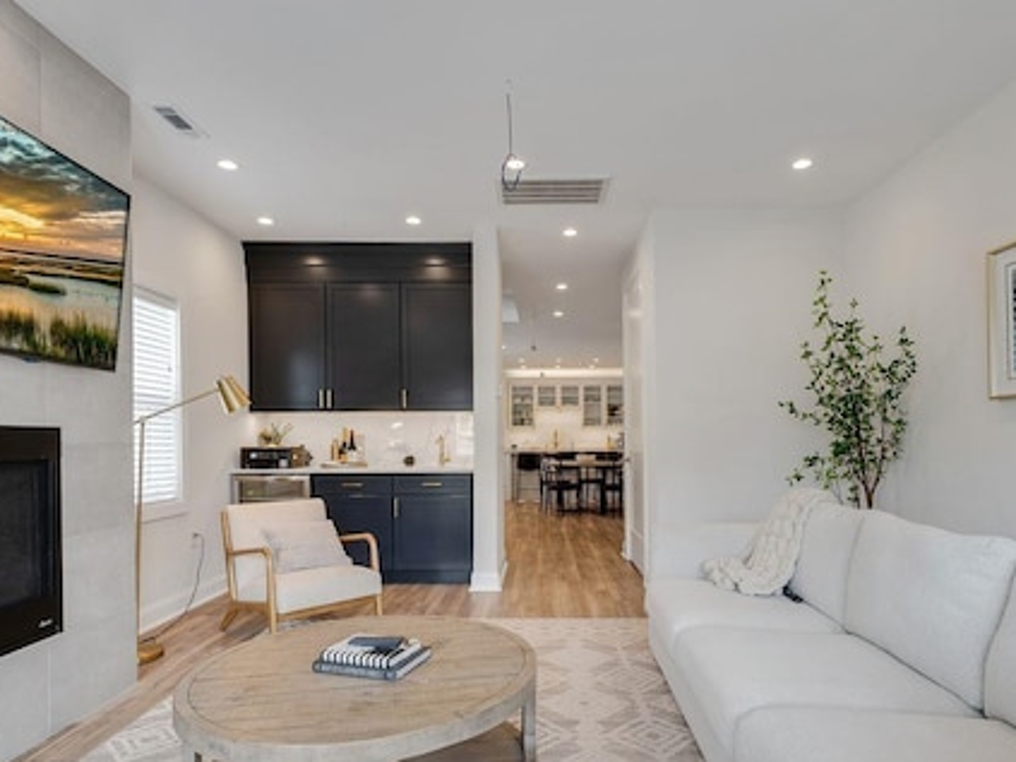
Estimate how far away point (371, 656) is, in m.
1.959
